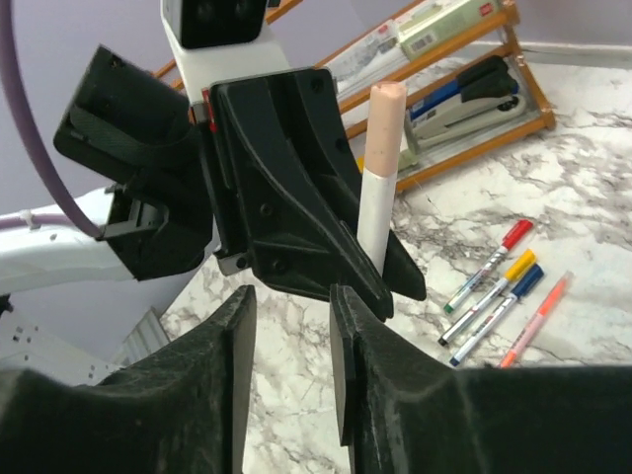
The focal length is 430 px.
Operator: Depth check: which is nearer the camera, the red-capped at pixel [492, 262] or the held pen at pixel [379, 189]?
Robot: the held pen
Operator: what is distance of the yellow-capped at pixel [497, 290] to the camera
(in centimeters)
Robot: around 47.3 centimeters
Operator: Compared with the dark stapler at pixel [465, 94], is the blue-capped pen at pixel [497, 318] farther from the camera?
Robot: no
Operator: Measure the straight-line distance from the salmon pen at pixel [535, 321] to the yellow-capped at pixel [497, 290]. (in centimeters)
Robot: around 5.2 centimeters
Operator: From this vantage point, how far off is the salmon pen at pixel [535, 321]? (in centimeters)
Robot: around 43.6 centimeters
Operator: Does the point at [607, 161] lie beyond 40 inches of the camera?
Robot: no
